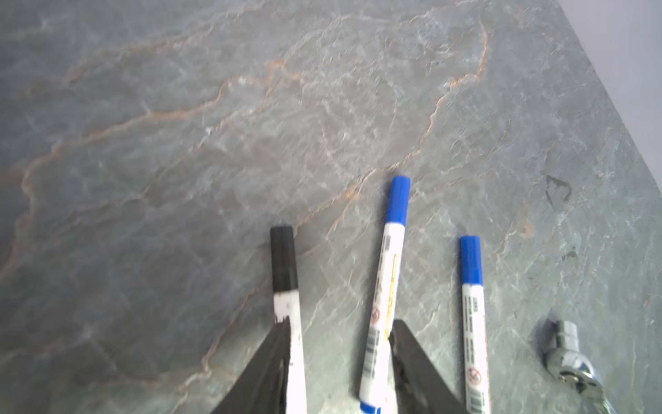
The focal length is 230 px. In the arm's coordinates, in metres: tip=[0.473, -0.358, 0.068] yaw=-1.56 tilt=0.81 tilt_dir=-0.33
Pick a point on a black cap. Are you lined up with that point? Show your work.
Black cap: pixel (283, 256)
Where the gripper would land, going straight down: (306, 319)
Offset right in the picture ~ -0.017 m
Offset up in the picture ~ 0.032 m
Picture right, in the arm's axes = (cos(yaw), sin(yaw)) = (cos(-1.56), sin(-1.56)) = (0.011, -1.000)
Picture up, in the arm's axes = (-sin(yaw), cos(yaw)) = (1.000, 0.011)
Move = offset right * picture right + offset up * picture up = -0.017 * (0.011, -1.000) + 0.032 * (1.000, 0.011) = (0.032, 0.017) m
Target = tip + move = (0.473, -0.358) + (0.032, 0.017) = (0.505, -0.341) m
Length of the move = sqrt(0.032**2 + 0.017**2) = 0.036 m
Lined up (within 0.02 m)? 0.036 >= 0.02, so no
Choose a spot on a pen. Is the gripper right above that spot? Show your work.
Pen: pixel (378, 348)
Where the gripper would land, going straight down: (306, 319)
Offset right in the picture ~ 0.041 m
Offset up in the picture ~ -0.015 m
Picture right, in the arm's axes = (cos(yaw), sin(yaw)) = (cos(-1.56), sin(-1.56)) = (0.011, -1.000)
Picture up, in the arm's axes = (-sin(yaw), cos(yaw)) = (1.000, 0.011)
Move = offset right * picture right + offset up * picture up = 0.041 * (0.011, -1.000) + (-0.015) * (1.000, 0.011) = (-0.015, -0.041) m
Target = tip + move = (0.473, -0.358) + (-0.015, -0.041) = (0.458, -0.399) m
Length of the move = sqrt((-0.015)**2 + (-0.041)**2) = 0.044 m
Lined up (within 0.02 m)? 0.044 >= 0.02, so no
